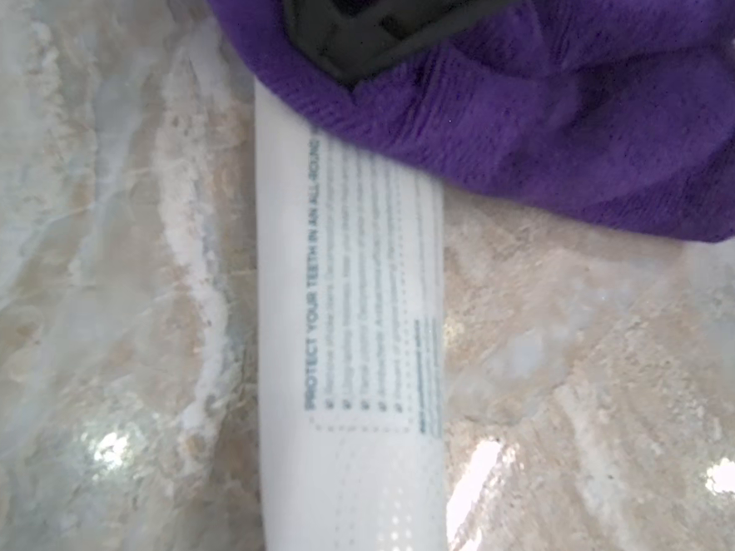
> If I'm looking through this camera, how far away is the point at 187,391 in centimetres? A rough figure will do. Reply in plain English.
I'd say 10 centimeters.
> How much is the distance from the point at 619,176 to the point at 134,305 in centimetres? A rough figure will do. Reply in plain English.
The distance is about 10 centimeters.
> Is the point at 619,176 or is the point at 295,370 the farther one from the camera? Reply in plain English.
Looks like the point at 619,176.
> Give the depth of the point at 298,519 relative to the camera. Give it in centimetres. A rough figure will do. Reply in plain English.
Roughly 8 centimeters.
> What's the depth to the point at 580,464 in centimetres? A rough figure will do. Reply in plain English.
Looks like 12 centimeters.
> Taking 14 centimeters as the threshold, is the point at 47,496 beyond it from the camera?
No
